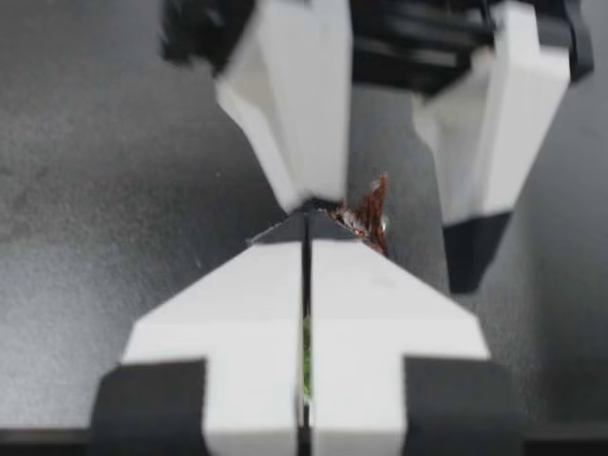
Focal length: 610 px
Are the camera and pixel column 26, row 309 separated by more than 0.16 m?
yes

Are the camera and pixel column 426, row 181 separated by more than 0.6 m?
no

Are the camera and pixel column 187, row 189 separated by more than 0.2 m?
yes

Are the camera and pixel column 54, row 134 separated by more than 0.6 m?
no

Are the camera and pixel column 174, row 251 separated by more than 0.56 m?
no

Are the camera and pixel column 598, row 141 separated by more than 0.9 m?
no

